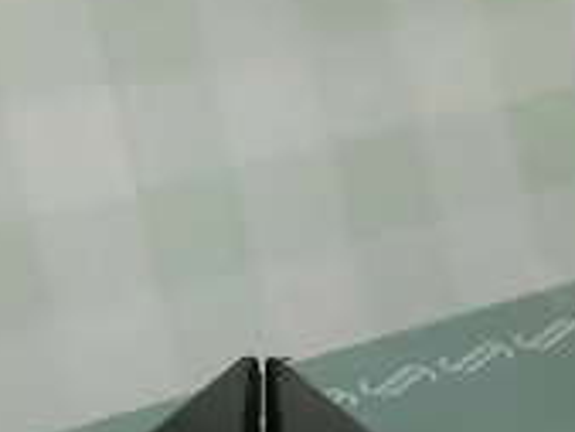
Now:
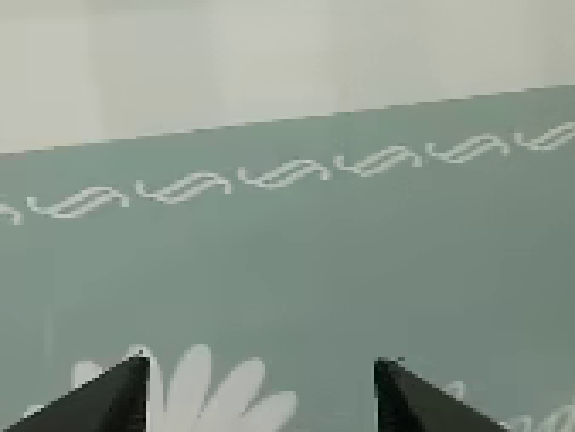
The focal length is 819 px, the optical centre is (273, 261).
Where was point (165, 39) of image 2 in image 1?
[24, 355]
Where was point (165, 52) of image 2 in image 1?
[26, 366]
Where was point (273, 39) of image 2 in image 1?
[123, 338]
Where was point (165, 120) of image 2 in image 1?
[34, 424]
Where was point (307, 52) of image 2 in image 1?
[156, 344]
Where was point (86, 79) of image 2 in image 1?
out of view
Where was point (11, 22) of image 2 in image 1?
out of view
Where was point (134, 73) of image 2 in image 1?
[1, 388]
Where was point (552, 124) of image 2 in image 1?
[403, 367]
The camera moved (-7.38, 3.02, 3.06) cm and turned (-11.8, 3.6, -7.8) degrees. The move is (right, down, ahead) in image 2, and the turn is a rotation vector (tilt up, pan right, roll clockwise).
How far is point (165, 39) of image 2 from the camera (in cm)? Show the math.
Match in image 1: (24, 355)
Lens distortion: small
Without the rotation = (24, 355) rotated by (11.8, -3.6, 7.8) degrees = (-33, 147)
Shift in x = -33 - 165 = -198 px
Pixels from centre = -33 - 273 = -306 px
Depth = (focal length * move right - pixels from centre * move ahead) / shift = (819 * (-7.38) - (-306) * 3.06) / (-198) = (-6044.22 - (-936.36)) / (-198) = -5107.86 / (-198) = 25.8 cm
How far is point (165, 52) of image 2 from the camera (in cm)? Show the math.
Match in image 1: (26, 366)
Lens distortion: small
Without the rotation = (26, 366) rotated by (11.8, -3.6, 7.8) degrees = (-32, 159)
Shift in x = -32 - 165 = -197 px
Pixels from centre = -32 - 273 = -305 px
Depth = (focal length * move right - pixels from centre * move ahead) / shift = (819 * (-7.38) - (-305) * 3.06) / (-197) = (-6044.22 - (-933.3)) / (-197) = -5110.92 / (-197) = 25.9 cm
